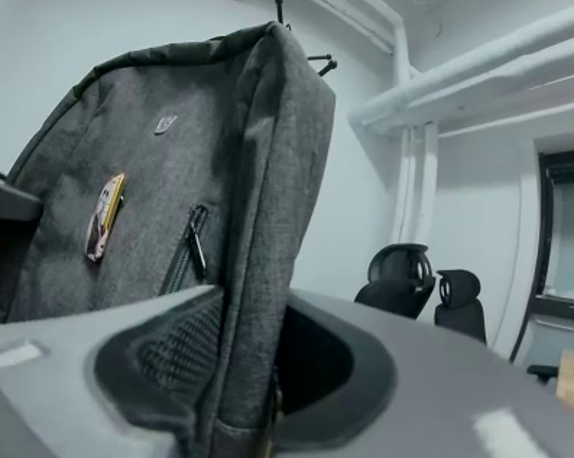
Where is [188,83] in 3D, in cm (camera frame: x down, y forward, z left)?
(-13.1, 15.5, 8.7)

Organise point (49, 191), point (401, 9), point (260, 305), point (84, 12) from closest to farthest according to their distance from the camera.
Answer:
point (260, 305)
point (49, 191)
point (84, 12)
point (401, 9)

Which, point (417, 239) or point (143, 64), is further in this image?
point (417, 239)

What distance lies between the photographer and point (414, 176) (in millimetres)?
1505

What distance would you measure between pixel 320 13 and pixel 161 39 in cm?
138.6

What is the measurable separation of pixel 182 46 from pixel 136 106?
7.7 centimetres

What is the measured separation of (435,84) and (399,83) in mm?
296

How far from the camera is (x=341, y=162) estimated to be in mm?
1627

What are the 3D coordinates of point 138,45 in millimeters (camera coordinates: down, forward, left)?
(-1067, 808, 871)

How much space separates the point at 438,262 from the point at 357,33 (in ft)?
6.725

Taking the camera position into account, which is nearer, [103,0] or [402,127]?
[103,0]

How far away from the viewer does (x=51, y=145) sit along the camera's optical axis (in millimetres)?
126

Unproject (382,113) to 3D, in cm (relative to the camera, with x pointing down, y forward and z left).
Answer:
(-81.0, 142.6, -73.4)

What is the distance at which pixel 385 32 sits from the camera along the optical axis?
1.278 metres

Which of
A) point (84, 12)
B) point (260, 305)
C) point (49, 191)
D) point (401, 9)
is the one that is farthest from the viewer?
point (401, 9)

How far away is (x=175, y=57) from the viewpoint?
0.156 m

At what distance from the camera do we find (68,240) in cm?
12.6

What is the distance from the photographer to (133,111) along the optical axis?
151mm

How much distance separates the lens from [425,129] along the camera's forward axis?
138.9cm

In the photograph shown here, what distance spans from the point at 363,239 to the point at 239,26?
1.898 m

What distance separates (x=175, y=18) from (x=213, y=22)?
0.260m

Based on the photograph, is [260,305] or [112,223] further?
[112,223]

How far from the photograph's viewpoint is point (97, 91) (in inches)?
5.80
